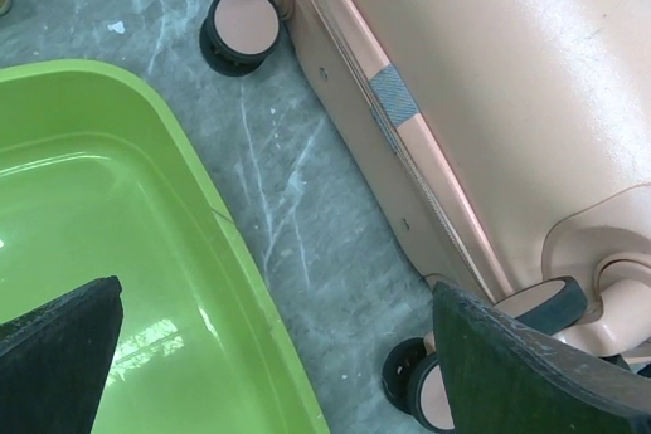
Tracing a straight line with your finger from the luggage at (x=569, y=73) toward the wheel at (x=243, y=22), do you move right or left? Left.
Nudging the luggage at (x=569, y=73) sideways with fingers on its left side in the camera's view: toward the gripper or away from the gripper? Away from the gripper.
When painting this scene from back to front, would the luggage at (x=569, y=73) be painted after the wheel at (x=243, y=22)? Yes.
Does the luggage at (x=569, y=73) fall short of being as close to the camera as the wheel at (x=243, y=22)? No.
